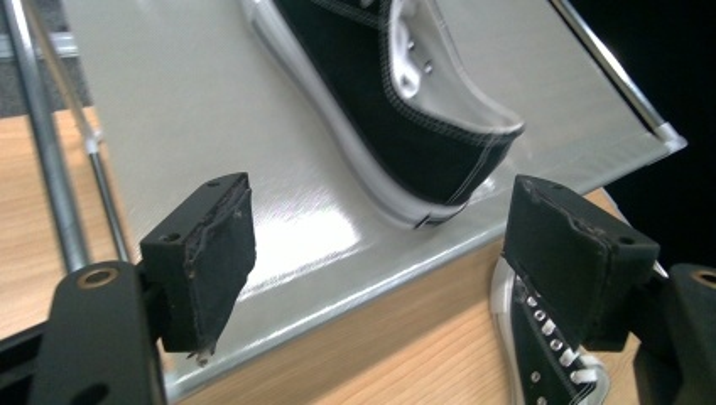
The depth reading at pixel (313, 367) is 34.4 cm.
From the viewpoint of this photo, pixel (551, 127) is 30.0 cm away.
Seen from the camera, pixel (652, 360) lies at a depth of 6.7 cm.
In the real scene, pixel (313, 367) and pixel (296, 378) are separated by 1.8 cm, point to point.
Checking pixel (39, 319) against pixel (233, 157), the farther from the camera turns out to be pixel (39, 319).
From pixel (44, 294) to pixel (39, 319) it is 2.0 cm.
